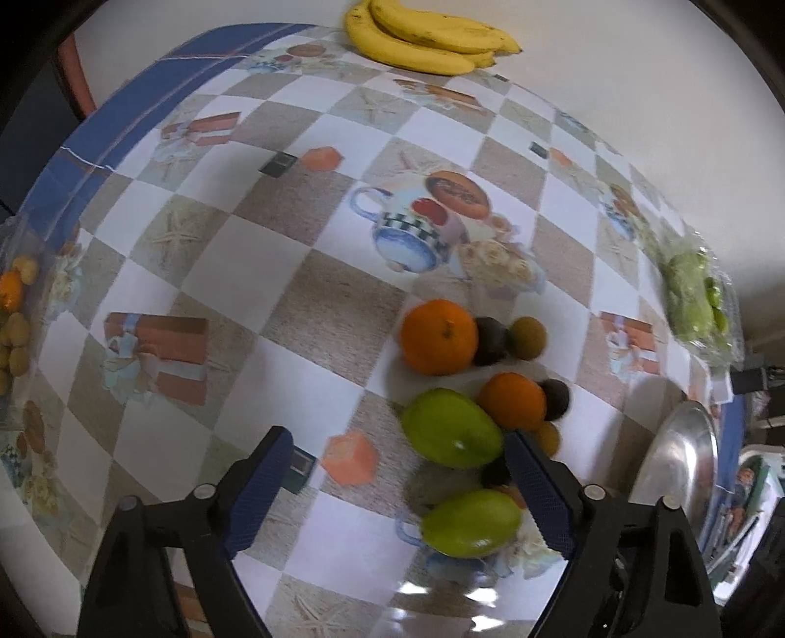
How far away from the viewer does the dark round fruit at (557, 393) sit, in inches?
6.3 inches
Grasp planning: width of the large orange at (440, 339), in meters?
0.039 meters
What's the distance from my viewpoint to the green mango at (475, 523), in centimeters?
12.5 centimeters
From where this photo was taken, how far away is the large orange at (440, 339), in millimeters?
141 millimeters
